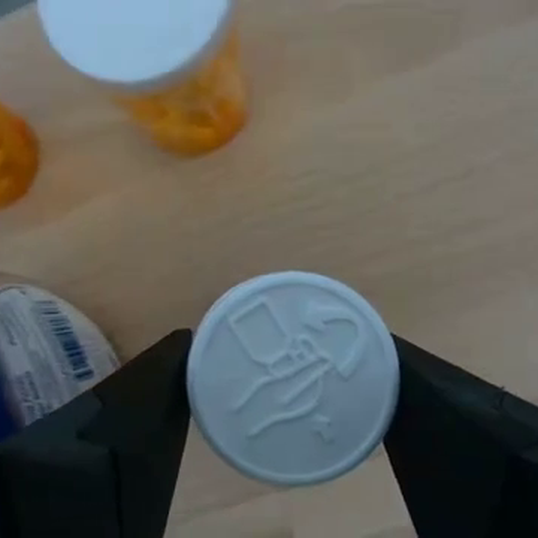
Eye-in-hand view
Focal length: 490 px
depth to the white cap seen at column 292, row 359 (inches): 3
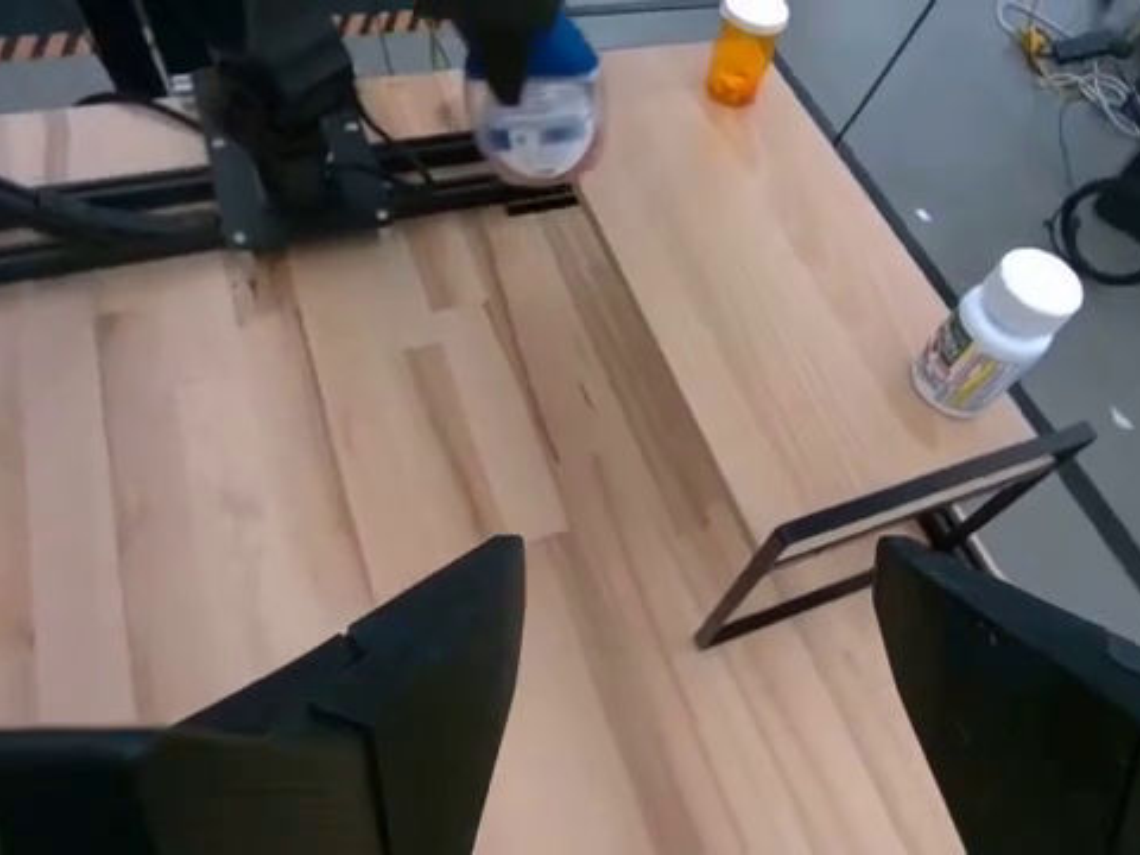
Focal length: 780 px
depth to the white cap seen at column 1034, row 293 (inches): 15
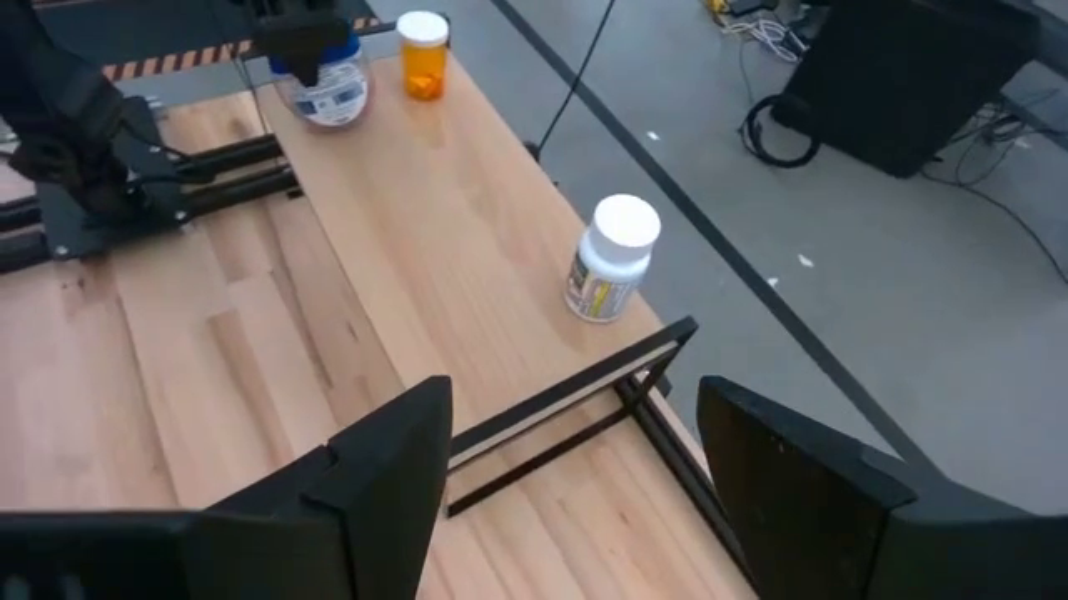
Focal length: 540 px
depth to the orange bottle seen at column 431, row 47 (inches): 19
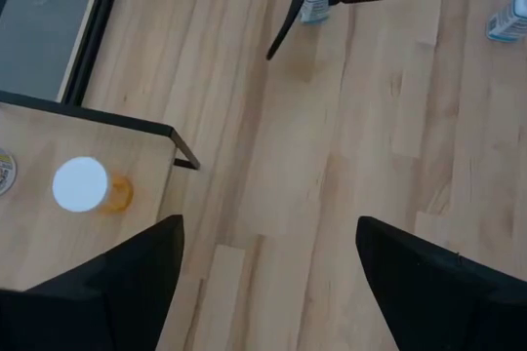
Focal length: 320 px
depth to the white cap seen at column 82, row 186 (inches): 10
